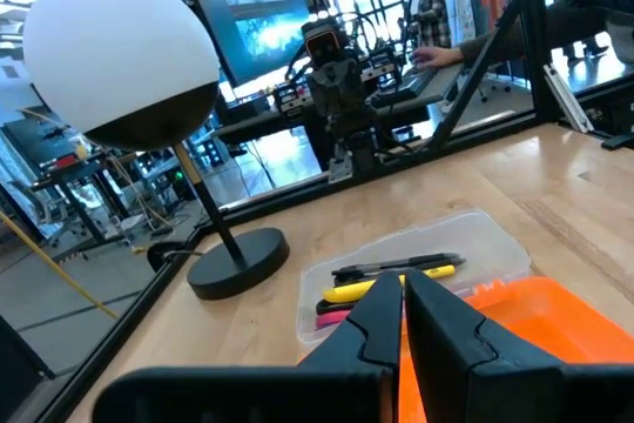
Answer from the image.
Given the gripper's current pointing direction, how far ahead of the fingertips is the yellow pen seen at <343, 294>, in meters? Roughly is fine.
0.23
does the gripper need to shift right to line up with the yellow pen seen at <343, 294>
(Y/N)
N.
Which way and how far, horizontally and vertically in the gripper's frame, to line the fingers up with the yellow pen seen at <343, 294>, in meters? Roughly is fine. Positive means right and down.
[-0.03, 0.15]
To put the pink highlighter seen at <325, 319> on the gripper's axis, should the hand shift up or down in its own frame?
down
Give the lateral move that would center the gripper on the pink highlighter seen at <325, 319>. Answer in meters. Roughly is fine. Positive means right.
-0.05
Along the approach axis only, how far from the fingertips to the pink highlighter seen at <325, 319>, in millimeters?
218
